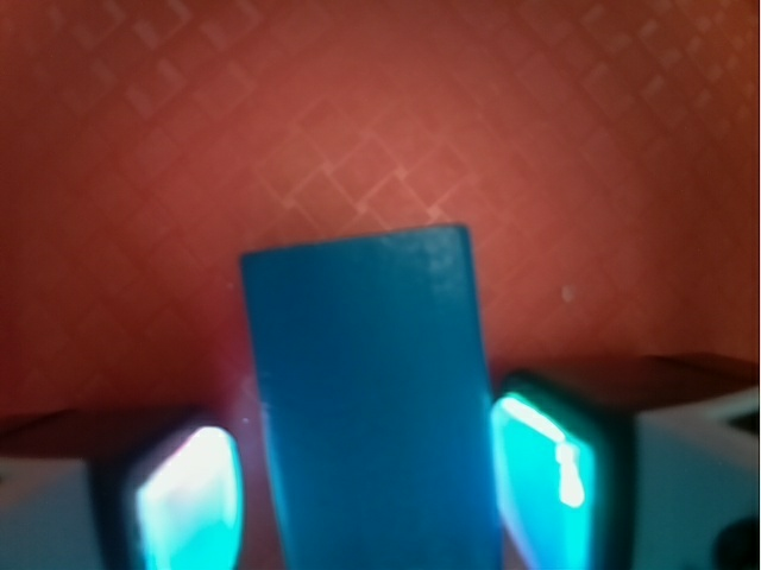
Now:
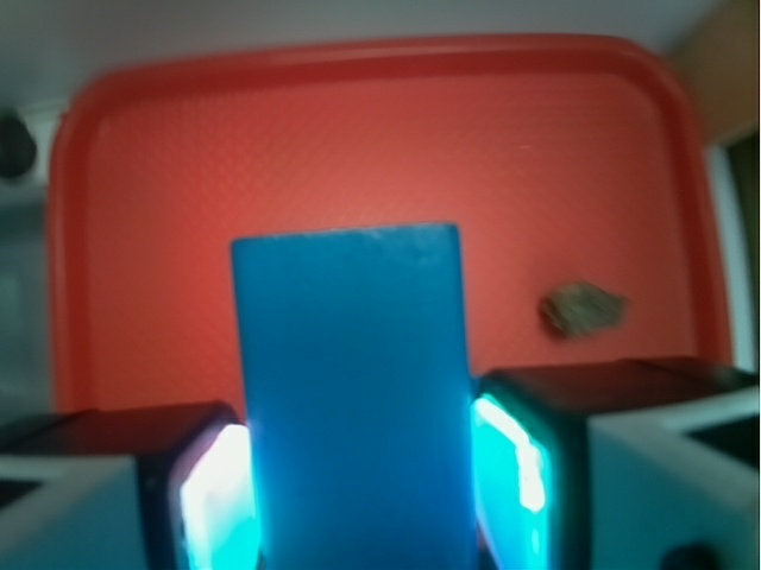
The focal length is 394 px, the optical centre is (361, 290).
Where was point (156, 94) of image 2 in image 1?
out of view
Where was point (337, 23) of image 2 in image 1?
out of view
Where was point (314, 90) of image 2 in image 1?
out of view
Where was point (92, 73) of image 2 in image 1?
out of view
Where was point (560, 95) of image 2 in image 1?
out of view
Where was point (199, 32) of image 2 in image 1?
out of view
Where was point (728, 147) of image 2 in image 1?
out of view
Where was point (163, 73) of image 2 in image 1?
out of view
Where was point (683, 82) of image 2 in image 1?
out of view
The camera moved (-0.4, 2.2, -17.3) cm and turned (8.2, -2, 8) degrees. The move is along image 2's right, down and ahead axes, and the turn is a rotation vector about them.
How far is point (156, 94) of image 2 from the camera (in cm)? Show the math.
Match in image 1: out of view, so can't triangulate
Estimated depth ≈ 24.0 cm
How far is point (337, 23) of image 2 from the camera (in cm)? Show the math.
Match in image 1: out of view, so can't triangulate
Estimated depth ≈ 22.4 cm
